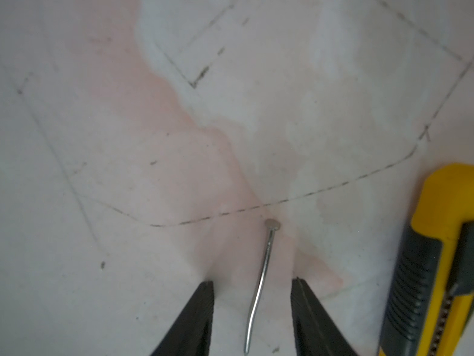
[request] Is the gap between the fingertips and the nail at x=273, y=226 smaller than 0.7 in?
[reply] No
